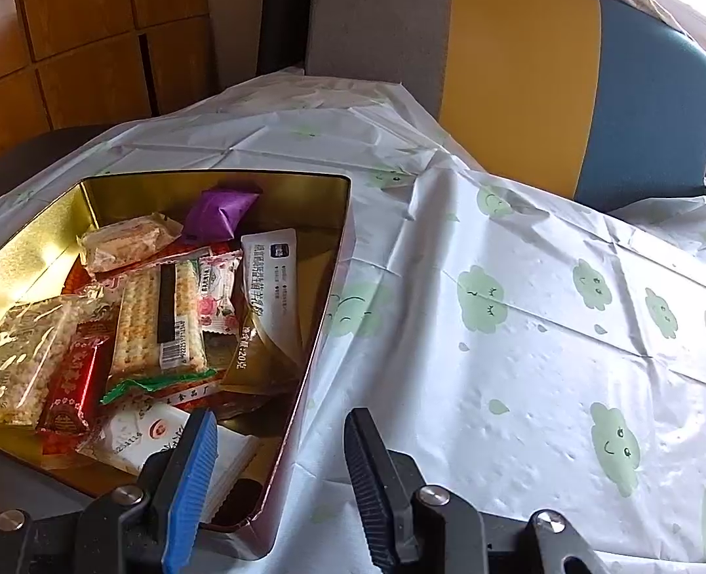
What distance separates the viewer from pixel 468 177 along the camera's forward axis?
0.412 meters

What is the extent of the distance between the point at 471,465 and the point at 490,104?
89.5cm

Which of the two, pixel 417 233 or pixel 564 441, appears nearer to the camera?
pixel 564 441

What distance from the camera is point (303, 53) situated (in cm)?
103.1

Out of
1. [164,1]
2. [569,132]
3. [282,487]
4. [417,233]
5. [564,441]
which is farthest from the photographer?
[164,1]

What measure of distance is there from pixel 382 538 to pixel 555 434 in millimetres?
187

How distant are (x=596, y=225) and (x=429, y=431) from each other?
0.355 metres

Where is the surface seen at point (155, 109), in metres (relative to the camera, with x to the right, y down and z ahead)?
(-0.606, -0.587, 1.095)

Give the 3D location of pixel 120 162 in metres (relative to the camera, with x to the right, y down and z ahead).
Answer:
(-0.316, -0.182, 0.478)

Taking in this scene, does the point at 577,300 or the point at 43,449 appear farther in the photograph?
the point at 577,300

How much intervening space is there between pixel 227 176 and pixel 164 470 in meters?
0.292

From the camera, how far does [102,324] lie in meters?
0.212

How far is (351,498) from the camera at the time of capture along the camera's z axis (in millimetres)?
178

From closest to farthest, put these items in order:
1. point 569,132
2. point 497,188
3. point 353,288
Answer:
point 353,288
point 497,188
point 569,132

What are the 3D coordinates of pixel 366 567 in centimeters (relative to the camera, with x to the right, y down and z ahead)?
(1.1, 12.4, 15.0)

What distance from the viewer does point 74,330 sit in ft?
0.700

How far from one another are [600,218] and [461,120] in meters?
0.576

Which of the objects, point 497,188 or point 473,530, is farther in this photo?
point 497,188

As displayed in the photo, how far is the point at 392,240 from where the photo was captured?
34.0 centimetres

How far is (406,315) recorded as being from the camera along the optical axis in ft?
0.902

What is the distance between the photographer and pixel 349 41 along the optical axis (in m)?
0.907

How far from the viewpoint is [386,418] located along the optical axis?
211mm

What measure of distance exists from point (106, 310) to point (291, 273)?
13.2 centimetres
